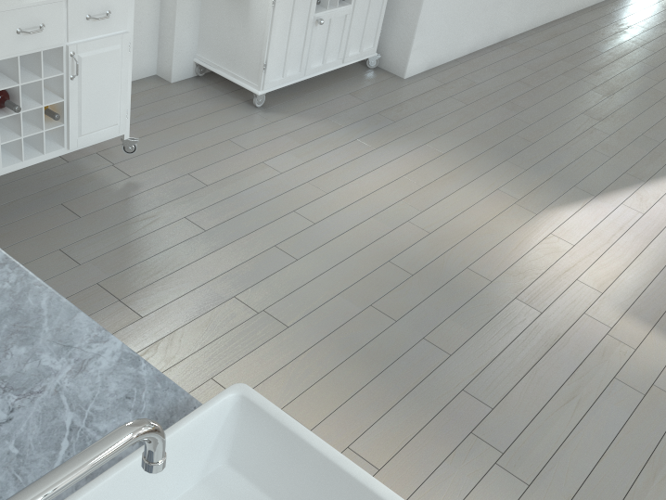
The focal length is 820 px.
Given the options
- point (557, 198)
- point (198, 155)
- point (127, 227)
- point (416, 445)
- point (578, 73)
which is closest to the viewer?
point (416, 445)

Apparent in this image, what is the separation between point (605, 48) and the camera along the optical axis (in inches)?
261

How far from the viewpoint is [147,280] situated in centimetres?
323

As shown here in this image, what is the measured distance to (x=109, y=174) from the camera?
3804 millimetres

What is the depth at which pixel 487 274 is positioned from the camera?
3.69 m

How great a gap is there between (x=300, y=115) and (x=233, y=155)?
0.66m

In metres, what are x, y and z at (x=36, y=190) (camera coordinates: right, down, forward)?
(-1.30, -0.26, 3.60)

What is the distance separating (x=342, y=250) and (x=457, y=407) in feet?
3.22

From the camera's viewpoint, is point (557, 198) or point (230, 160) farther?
point (557, 198)

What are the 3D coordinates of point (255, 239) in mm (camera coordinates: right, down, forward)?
(-338, -44, 3588)

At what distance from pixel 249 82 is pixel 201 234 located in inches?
53.2

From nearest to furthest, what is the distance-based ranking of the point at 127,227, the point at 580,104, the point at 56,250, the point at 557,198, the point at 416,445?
the point at 416,445
the point at 56,250
the point at 127,227
the point at 557,198
the point at 580,104

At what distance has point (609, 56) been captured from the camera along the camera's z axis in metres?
6.51

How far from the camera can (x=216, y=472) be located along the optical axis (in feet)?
4.73

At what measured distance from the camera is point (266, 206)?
12.5 ft

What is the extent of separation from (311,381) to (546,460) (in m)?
0.86

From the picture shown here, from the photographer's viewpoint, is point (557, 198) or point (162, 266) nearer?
point (162, 266)

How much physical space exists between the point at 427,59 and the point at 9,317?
4.38 m

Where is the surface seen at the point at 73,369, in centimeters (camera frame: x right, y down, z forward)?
(-46, 21, 146)

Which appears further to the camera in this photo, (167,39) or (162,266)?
(167,39)

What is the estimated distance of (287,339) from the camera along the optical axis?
3088 millimetres

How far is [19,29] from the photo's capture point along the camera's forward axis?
2.97m

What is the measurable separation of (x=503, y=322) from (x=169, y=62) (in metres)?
2.46
